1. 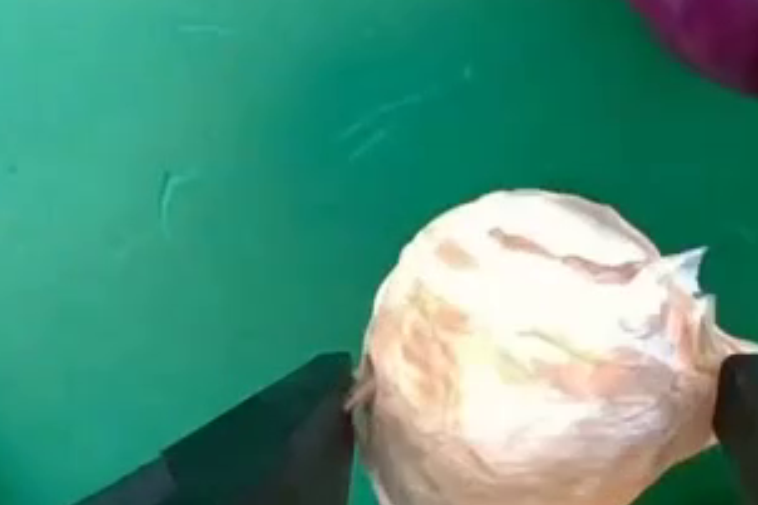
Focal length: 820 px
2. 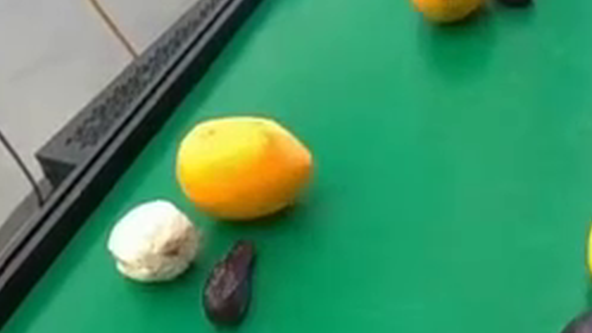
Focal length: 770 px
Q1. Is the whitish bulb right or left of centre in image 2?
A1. left

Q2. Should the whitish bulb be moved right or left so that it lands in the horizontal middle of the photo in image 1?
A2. left

